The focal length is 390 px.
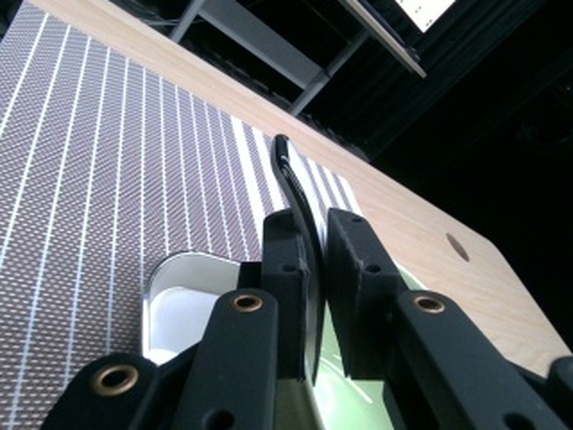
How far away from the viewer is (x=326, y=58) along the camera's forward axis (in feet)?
7.07

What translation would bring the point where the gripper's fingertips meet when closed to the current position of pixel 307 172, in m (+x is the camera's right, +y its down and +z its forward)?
(0.012, -0.046, 0.244)

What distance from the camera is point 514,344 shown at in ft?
1.51

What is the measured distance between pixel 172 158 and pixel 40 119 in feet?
0.24

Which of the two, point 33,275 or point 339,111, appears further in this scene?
point 339,111

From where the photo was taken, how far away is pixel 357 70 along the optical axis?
2.48 meters

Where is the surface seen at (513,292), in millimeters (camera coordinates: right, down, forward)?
(353, 122, 611)

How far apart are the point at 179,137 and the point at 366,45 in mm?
2390

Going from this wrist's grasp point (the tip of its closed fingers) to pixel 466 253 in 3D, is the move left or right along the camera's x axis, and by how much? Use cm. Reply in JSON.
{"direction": "right", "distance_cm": 25.5}

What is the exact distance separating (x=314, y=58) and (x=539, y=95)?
110.8 centimetres

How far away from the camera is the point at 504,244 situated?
1587 mm

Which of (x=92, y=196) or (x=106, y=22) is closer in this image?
(x=92, y=196)

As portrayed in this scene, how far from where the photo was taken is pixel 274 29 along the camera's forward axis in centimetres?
200.1

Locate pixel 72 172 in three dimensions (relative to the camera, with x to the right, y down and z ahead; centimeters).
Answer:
(-9.8, -1.9, 17.5)

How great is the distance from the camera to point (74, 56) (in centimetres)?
22.9

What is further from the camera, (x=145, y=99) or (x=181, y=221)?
(x=145, y=99)

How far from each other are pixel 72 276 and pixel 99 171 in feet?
0.20

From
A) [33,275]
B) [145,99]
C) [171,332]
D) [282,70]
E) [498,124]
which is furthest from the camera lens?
[282,70]

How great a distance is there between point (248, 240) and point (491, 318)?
366mm

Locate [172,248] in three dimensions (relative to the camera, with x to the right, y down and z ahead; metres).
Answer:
(-0.056, 0.016, 0.190)

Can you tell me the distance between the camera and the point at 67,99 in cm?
20.3

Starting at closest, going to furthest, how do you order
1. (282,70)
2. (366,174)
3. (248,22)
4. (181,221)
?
(181,221), (366,174), (248,22), (282,70)

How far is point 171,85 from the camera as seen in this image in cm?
28.7

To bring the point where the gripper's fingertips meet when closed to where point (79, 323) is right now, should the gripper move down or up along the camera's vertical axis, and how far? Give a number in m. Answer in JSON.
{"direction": "down", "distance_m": 0.031}

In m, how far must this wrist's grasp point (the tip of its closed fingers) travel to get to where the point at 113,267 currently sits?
0.09

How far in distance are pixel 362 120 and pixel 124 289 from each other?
9.045 ft

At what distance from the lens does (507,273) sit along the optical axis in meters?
0.68
